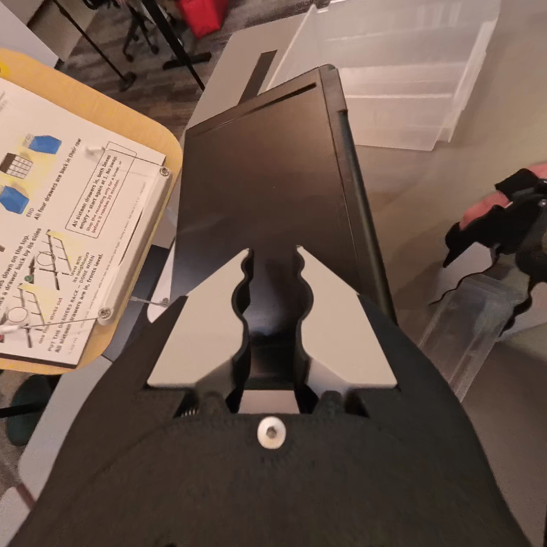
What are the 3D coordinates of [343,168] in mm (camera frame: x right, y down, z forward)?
(50, -75, 165)

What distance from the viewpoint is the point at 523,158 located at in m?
0.319

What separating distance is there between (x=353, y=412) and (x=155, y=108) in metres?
2.710

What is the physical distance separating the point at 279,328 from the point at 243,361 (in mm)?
75

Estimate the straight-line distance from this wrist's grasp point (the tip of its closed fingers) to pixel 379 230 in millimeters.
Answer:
271

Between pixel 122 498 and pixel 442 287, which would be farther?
pixel 442 287

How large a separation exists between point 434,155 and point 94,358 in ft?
1.813

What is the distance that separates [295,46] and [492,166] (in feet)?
1.270

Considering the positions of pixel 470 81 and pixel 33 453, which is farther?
pixel 33 453

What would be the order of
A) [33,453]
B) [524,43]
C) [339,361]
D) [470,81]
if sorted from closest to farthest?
[339,361]
[470,81]
[524,43]
[33,453]

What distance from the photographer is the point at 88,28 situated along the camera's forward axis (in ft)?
10.979

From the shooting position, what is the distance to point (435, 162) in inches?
14.19

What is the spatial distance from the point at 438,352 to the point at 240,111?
0.357 m

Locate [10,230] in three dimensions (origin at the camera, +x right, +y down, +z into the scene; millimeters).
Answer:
(-284, -47, 247)

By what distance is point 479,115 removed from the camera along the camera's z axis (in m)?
0.357

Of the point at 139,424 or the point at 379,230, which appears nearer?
the point at 139,424

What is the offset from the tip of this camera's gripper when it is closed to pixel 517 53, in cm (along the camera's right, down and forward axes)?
(38.8, -33.4, 21.3)

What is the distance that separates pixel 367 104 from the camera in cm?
33.1

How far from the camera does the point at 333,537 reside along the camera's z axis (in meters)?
0.037

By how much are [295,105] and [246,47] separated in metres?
0.657

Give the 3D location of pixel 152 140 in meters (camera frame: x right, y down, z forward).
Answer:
(-0.168, -0.185, 0.319)

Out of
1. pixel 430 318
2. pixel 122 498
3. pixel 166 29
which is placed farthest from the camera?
pixel 166 29

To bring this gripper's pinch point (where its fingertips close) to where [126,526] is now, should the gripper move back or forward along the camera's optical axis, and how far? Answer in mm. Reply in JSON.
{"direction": "back", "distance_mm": 114}

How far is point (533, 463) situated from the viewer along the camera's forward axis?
0.234m

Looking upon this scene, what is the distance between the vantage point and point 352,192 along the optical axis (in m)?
0.157

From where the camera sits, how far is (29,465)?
0.456 meters

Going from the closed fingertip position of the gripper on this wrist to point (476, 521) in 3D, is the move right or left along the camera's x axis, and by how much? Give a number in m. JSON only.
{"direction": "right", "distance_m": 0.034}
